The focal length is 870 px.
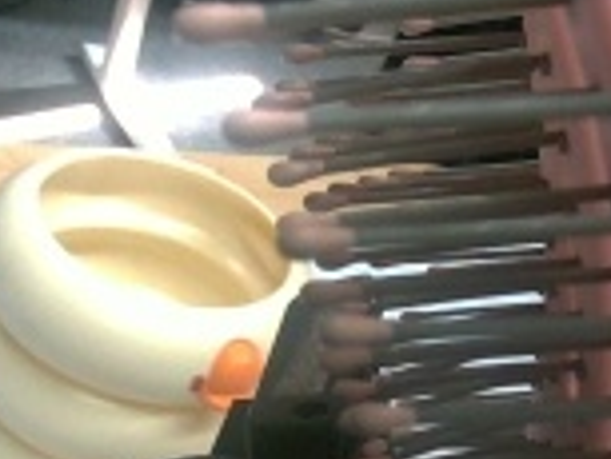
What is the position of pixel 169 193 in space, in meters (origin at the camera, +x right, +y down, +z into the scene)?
(-0.046, -0.012, 0.310)

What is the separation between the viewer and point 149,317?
240mm

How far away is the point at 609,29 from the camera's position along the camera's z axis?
57mm

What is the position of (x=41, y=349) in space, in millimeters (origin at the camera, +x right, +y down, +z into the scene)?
(-71, 33, 244)

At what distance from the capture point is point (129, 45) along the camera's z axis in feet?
6.292

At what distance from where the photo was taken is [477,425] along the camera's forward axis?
69 mm

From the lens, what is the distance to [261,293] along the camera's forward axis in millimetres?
298

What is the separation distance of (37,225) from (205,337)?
56 millimetres

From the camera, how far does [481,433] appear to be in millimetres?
71

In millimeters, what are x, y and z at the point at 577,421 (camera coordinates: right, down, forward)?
(21, 15, 63)

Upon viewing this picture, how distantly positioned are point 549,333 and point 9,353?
22.0cm

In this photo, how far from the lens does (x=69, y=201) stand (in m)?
0.291

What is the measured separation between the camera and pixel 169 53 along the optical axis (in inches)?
86.45

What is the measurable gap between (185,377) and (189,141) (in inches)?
66.05

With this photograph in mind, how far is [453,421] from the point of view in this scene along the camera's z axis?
0.069 meters
